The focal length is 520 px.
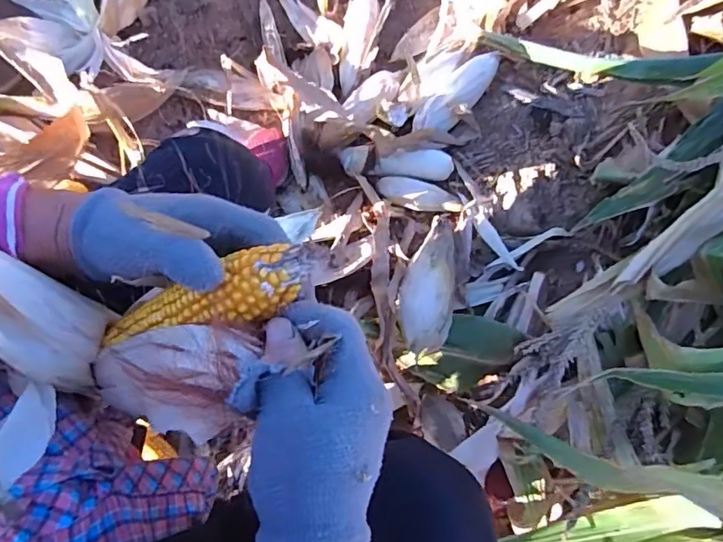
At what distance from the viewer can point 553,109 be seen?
946mm

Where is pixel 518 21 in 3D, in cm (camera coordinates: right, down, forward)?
(29.4, -47.1, 100.2)

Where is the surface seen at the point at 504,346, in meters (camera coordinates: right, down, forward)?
(0.212, 0.114, 0.797)

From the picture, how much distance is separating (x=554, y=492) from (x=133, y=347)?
62.8 centimetres

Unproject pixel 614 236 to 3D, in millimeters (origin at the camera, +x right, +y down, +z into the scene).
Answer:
(426, -59, 913)

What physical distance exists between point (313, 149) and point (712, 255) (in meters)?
0.574

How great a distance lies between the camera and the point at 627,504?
0.619 metres

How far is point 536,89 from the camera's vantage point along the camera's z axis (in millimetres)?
954

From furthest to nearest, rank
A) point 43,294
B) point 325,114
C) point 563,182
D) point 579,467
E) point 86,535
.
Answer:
point 563,182 > point 325,114 > point 579,467 > point 43,294 > point 86,535

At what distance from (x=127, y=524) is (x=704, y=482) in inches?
19.32

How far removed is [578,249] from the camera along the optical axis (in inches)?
36.11

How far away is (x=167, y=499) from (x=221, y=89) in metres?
0.708

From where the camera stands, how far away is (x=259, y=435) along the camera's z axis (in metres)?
0.243

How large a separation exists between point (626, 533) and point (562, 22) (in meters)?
0.882

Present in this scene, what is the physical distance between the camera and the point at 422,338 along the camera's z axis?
0.757m

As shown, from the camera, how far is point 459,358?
0.825 meters

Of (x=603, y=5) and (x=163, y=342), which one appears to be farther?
(x=603, y=5)

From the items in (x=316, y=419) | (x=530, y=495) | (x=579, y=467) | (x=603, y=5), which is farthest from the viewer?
(x=603, y=5)

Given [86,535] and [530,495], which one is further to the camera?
[530,495]

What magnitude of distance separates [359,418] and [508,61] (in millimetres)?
878

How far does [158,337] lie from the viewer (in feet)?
0.930

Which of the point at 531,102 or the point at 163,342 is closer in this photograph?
the point at 163,342

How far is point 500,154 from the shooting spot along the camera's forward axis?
91.4 cm
